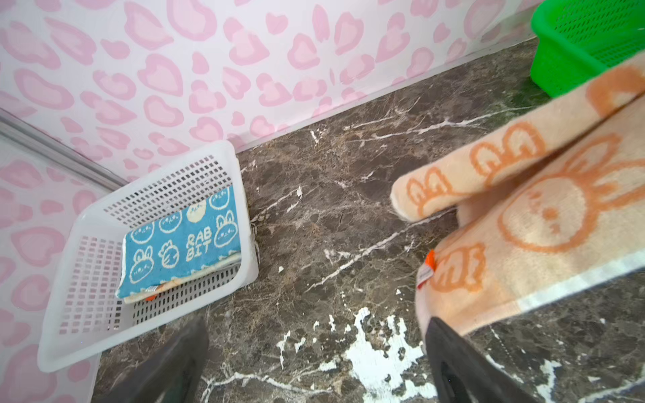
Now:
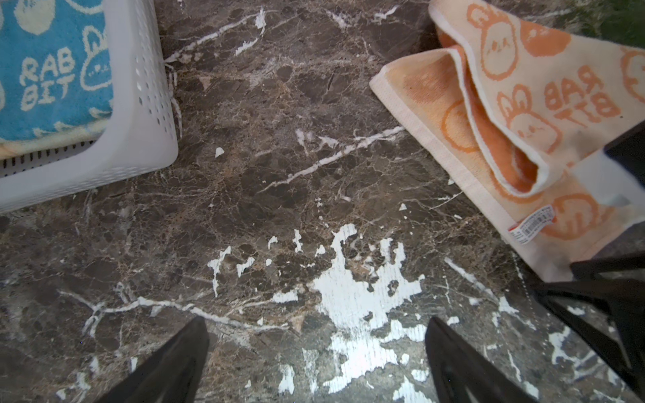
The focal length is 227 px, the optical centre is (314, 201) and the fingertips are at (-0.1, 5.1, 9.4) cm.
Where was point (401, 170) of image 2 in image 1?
[393, 266]
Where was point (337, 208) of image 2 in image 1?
[355, 297]
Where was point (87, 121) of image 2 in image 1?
[215, 262]
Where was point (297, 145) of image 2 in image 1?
[326, 259]
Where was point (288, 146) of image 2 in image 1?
[320, 260]
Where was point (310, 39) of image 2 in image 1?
[327, 197]
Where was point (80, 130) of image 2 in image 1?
[211, 267]
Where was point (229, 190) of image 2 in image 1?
[287, 293]
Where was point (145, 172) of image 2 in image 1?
[241, 287]
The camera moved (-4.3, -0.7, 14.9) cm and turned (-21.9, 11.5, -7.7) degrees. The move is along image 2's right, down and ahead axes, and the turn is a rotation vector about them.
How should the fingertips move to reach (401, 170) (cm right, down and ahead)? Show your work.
Match in image 1: (393, 266)
Lens distortion: small
Corrected for the turn = (393, 266) rotated by (21.9, -11.5, 7.7) degrees = (339, 183)
Disparity in x = 339 − 401 = -62 px
Pixels from centre = 339 − 314 = 25 px
Depth = (focal length × move right − pixels from centre × move ahead) / disparity = (227 × (-4.3) − 25 × 14.9) / (-62) = (-976.1 − 372.5) / (-62) = -1348.6 / (-62) = 21.8 cm
Right of the camera ≈ 8.5 cm
Down from the camera ≈ -2.8 cm
Offset = (right, down, depth) − fingertips = (8.5, -2.8, 21.8) − (-0.1, 5.1, 9.4) = (8.6, -7.9, 12.4) cm
Would the fingertips close on that exact spot? no
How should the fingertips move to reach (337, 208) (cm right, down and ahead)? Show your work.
Match in image 1: (355, 297)
Lens distortion: small
Corrected for the turn = (355, 297) rotated by (21.9, -11.5, 7.7) degrees = (301, 206)
Disparity in x = 301 − 337 = -36 px
Pixels from centre = 301 − 314 = -13 px
Depth = (focal length × move right − pixels from centre × move ahead) / disparity = (227 × (-4.3) − (-13) × 14.9) / (-36) = (-976.1 − (-193.7)) / (-36) = -782.4 / (-36) = 21.7 cm
Right of the camera = (x − centre x) × depth / focal length = (337 − 314) × 21.7 / 227 = 2.2 cm
Down from the camera = (y − centre y) × depth / focal length = (208 − 201) × 21.7 / 227 = 0.7 cm
Offset = (right, down, depth) − fingertips = (2.2, 0.7, 21.7) − (-0.1, 5.1, 9.4) = (2.3, -4.4, 12.3) cm
Would the fingertips close on that exact spot? no
